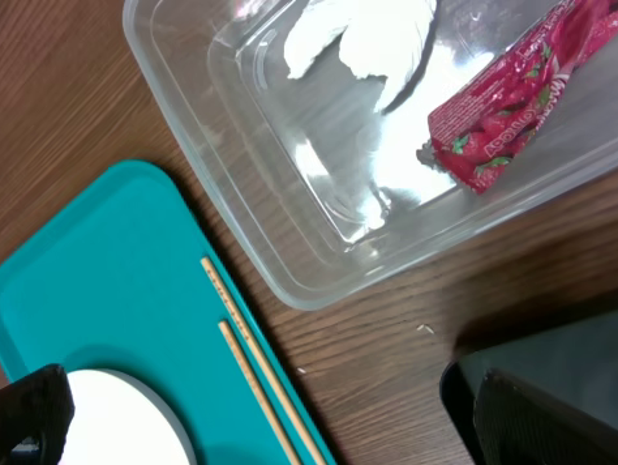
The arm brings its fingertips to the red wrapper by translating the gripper 11cm right, 3cm up and 15cm forward.
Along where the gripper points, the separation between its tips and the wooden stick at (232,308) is 21cm.
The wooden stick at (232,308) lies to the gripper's left.
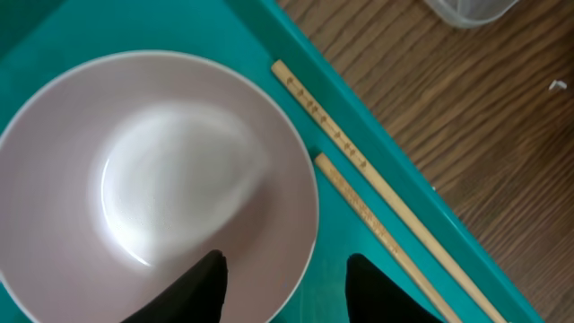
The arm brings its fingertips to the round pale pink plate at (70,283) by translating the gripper 9cm left, 3cm down and 1cm forward.
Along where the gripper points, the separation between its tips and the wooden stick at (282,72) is 9cm.
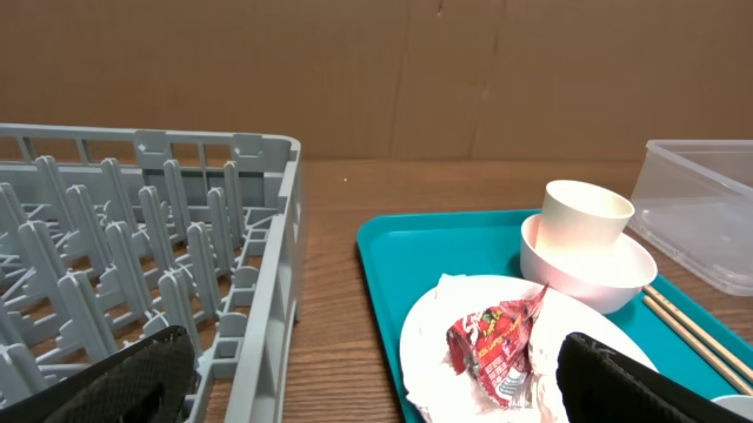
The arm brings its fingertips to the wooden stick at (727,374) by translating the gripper 28cm right, 17cm down and 14cm forward.
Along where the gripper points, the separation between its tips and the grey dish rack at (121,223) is 16cm.
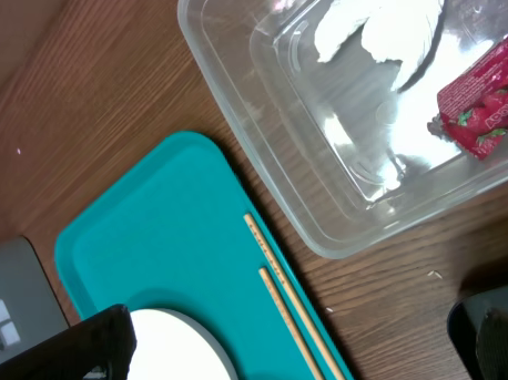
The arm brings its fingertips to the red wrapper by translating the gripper 11cm right, 3cm up and 15cm forward.
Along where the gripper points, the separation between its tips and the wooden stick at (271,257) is 21cm.
